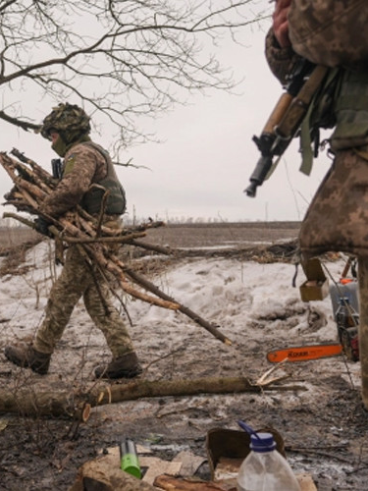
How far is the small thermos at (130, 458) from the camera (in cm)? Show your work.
Edges: (126, 438), (136, 478)
True size parallel to the image plane: about 19.7 cm
Size in the image = sqrt((136 - 126)^2 + (478 - 438)^2) = 41 px
Focal length: about 550 px
Depth = focal length * true size / size in the image = 550 * 19.7 / 41 = 264.3 cm
